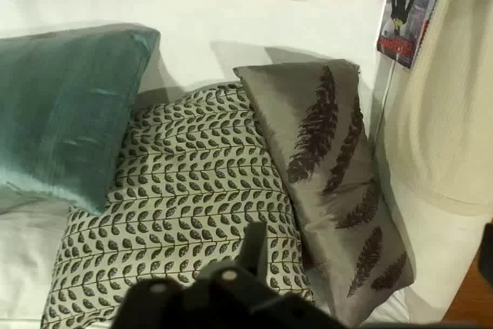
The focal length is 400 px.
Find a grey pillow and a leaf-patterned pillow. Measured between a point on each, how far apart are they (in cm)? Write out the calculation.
Grey pillow: at (302, 93), depth ≈ 70.0 cm
Leaf-patterned pillow: at (198, 187), depth ≈ 64.9 cm
Gap in the image plane ≈ 23.8 cm
Depth gap = 70.0 - 64.9 = 5.1 cm
Total distance = sqrt(gap in the image plane^2 + depth gap^2) = sqrt(23.8^2 + 5.1^2) = 24.3 cm
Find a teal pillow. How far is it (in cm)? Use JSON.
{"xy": [42, 89], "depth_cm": 59.7}
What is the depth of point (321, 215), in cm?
69.5
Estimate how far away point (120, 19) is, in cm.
71.6
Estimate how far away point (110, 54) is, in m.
0.655
